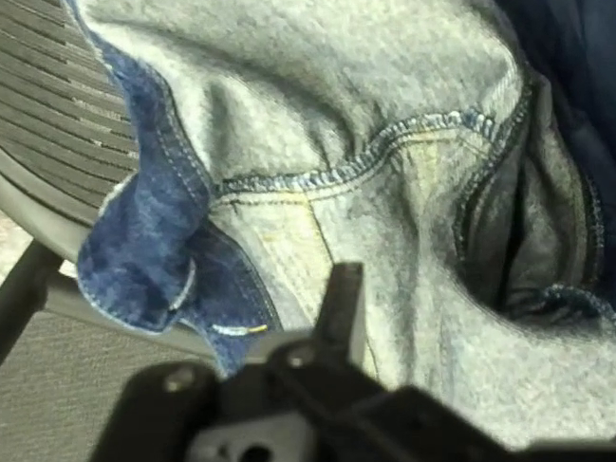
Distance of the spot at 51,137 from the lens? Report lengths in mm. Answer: 462 mm
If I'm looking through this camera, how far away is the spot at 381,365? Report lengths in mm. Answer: 309 mm
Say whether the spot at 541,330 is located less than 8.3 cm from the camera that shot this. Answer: nope
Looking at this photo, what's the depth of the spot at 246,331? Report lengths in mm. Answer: 358 mm
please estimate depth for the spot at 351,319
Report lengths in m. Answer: 0.132 m
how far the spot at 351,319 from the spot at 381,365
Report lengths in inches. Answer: 7.2 in
